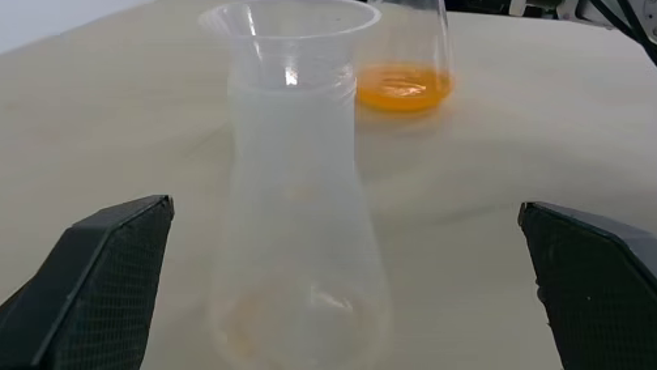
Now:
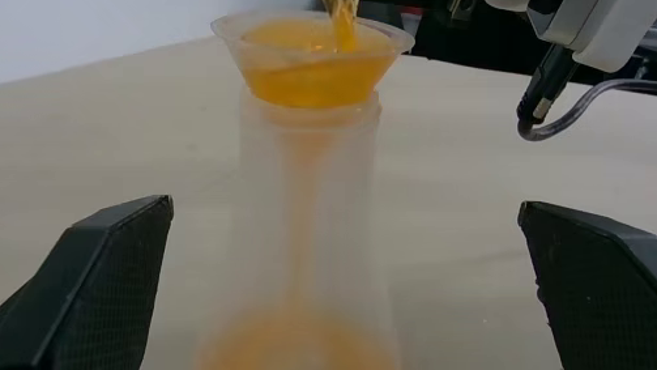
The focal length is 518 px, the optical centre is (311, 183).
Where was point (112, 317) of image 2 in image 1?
on the gripper
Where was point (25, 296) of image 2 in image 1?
on the gripper
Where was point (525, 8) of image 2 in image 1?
moved
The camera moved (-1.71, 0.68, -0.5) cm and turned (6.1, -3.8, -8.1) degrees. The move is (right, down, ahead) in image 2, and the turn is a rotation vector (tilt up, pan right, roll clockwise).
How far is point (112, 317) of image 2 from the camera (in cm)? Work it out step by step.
In image 1: it moves with the camera, so can't triangulate
Estimated depth ≈ 7.1 cm
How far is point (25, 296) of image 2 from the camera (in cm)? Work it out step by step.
In image 1: it moves with the camera, so can't triangulate
Estimated depth ≈ 6.3 cm
